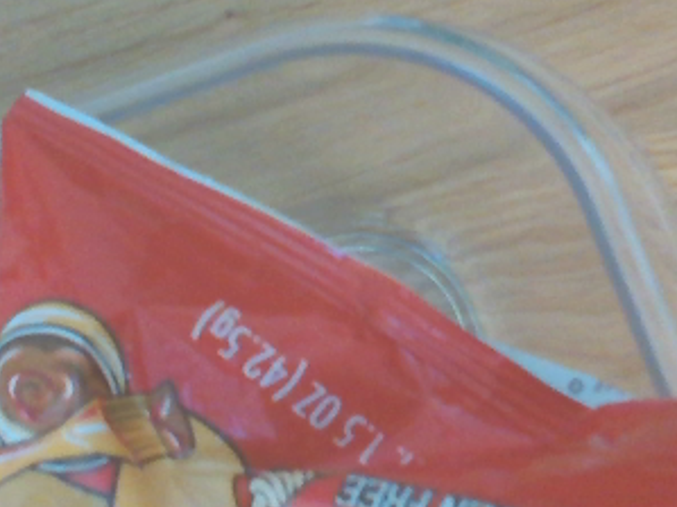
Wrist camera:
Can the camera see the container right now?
yes
